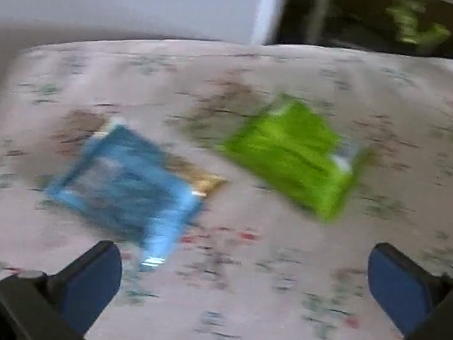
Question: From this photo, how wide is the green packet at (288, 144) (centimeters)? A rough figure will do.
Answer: About 8 centimeters.

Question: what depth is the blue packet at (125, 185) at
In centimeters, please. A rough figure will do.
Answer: Around 25 centimeters.

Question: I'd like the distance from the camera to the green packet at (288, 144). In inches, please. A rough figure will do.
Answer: About 12 inches from the camera.

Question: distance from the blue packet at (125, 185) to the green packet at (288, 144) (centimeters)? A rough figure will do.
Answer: Roughly 10 centimeters in a straight line.

